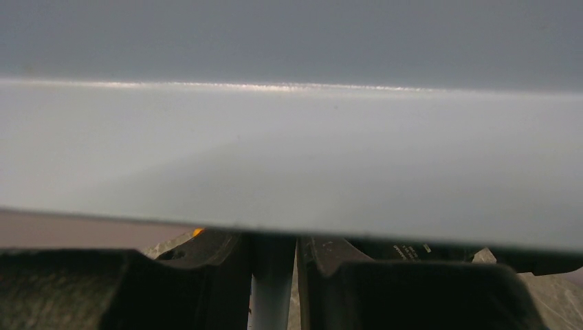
So how far away from us is the spot at pixel (25,313) in this picture in cm?
3.0 cm from the camera.

Find the real distance, not the image one, between the spot at pixel (438,306) and the spot at pixel (549,269). Report lengths in cm.
Roughly 28.4 cm in a straight line.

Which of these two is further from the camera: the spot at pixel (358,291), the spot at pixel (549,269)?
The spot at pixel (549,269).

How far into the scene is the spot at pixel (511,308), counting from the camera in cm?
The spot at pixel (511,308) sits about 3.1 cm away.

depth of the spot at pixel (88,264)
Report lengths in cm.
About 3.3 cm.

Estimate the camera's range to the spot at pixel (210,308). Report lengths in cm.
Looks like 6.1 cm.

